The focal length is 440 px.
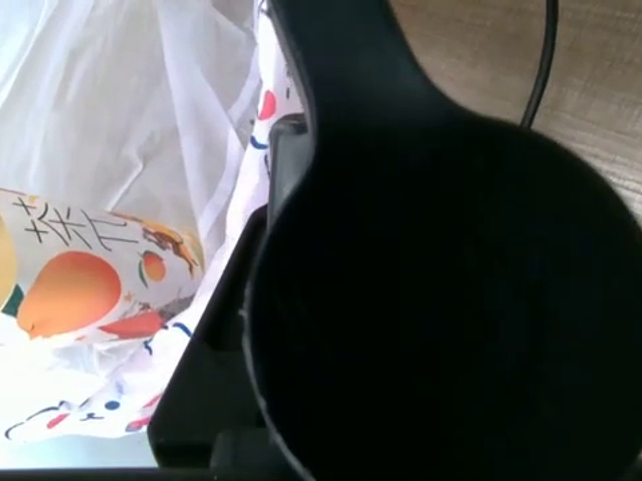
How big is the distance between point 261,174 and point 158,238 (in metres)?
0.087

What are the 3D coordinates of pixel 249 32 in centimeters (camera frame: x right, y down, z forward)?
(-4.3, -12.4, 25.9)

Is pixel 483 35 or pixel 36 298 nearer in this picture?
pixel 36 298

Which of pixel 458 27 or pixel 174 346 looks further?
pixel 458 27

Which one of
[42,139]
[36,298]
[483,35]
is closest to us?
[36,298]

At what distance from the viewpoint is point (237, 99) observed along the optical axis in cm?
25.3

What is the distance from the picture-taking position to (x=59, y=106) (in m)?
0.269

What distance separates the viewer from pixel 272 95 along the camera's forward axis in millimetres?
173

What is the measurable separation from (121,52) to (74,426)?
0.229 meters

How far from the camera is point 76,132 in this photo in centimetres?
28.1

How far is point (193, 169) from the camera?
262mm

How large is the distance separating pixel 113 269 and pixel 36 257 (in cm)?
3.4

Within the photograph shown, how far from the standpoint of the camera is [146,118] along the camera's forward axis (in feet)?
0.937

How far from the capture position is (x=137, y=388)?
170mm

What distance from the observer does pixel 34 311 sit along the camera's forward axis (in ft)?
0.540

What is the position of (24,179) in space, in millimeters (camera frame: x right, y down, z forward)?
(-188, -39, 271)

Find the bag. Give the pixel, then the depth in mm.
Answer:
[86, 120], 282 mm

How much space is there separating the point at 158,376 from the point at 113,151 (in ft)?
0.599

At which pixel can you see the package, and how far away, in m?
[110,404], 0.170 m
